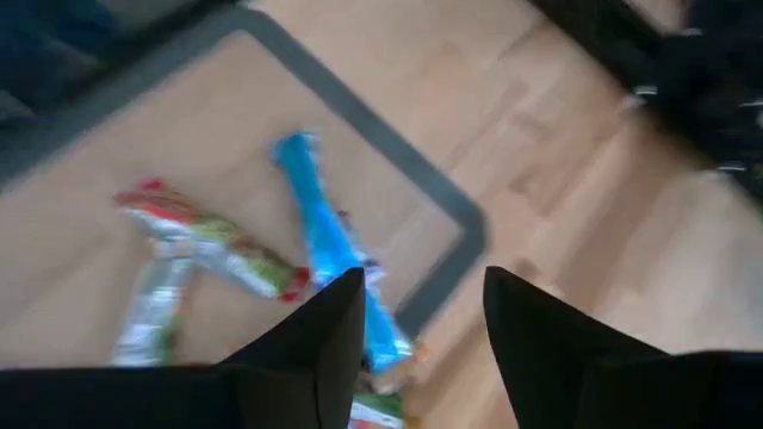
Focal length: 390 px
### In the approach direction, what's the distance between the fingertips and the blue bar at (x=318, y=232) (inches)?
5.2

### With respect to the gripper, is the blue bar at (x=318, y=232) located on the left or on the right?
left

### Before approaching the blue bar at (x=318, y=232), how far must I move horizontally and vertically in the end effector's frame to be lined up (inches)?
left by 2.2, down by 1.7

